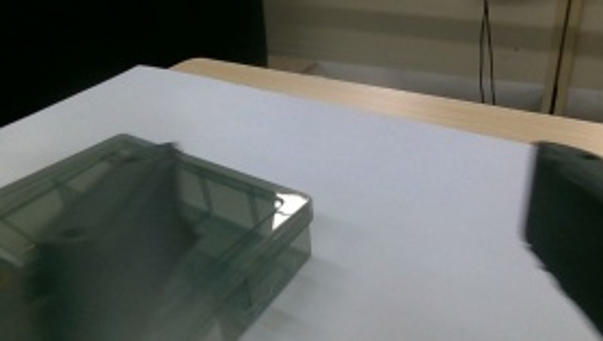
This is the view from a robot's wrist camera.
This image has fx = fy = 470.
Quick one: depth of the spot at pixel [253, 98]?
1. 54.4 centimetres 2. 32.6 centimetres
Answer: 1
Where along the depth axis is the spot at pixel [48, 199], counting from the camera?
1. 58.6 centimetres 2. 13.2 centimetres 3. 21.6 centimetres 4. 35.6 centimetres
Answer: 4
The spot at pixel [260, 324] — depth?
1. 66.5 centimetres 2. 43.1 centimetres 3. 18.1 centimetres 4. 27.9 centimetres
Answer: 4
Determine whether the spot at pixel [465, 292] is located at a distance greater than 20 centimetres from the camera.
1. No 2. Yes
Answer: 2
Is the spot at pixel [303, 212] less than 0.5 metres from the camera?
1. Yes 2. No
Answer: 1
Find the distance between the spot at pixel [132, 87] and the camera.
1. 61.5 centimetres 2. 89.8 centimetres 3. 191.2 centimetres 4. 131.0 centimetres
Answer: 1
